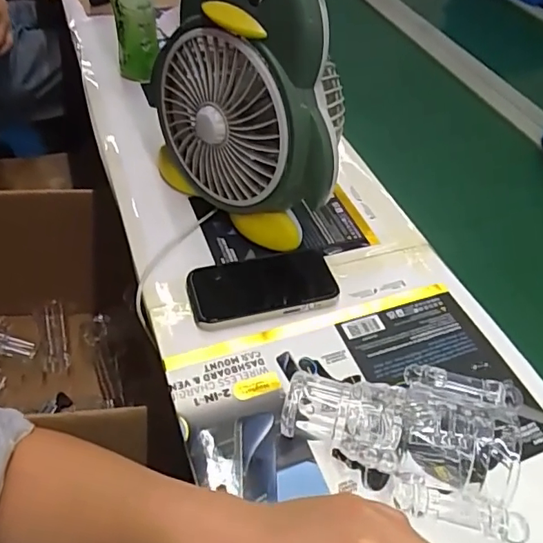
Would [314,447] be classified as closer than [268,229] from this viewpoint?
Yes

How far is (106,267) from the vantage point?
3.088 feet

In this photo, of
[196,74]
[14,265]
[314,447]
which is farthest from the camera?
[14,265]

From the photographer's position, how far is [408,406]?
41.3 cm

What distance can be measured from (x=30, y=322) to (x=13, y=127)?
20.57 inches

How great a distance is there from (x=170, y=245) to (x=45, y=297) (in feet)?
1.67

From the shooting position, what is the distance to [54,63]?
1.19m

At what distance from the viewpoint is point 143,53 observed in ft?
2.70

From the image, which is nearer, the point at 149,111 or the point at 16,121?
the point at 149,111

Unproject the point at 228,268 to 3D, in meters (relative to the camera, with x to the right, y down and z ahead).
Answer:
(-0.047, -0.003, 0.578)

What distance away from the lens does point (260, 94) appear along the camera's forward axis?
1.650 feet

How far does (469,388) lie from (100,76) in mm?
776

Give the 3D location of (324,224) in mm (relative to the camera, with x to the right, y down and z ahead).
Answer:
(66, -58, 650)

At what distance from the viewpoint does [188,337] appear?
52.1 centimetres

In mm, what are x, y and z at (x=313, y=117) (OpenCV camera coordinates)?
(41, -150, 510)

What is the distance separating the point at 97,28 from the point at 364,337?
81.2 cm

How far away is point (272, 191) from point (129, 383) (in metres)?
0.52

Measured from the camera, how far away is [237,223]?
2.032 feet

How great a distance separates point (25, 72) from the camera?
1.20 metres

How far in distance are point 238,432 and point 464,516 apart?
0.19m

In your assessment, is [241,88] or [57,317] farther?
[57,317]

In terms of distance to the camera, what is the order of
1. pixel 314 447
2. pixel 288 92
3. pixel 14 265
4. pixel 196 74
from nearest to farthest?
pixel 314 447, pixel 288 92, pixel 196 74, pixel 14 265

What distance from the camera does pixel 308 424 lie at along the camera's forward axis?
1.423 feet
